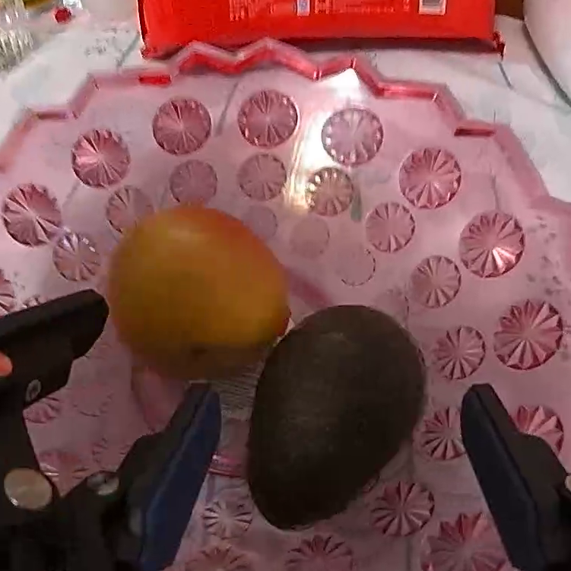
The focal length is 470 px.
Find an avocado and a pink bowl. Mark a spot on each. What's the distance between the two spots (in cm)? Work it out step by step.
Avocado: pixel (334, 416), depth ≈ 13.2 cm
Pink bowl: pixel (529, 218), depth ≈ 18.2 cm
Gap in the image plane ≈ 10.3 cm
Depth gap = 18.2 − 13.2 = 5.0 cm
Distance = √(gap in the image plane² + depth gap²) = √(10.3² + 5.0²) = 11.4 cm
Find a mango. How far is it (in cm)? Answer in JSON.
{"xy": [197, 290], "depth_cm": 14.4}
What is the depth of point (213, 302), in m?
0.15
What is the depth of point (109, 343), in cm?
18.3
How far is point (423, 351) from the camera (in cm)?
19.0
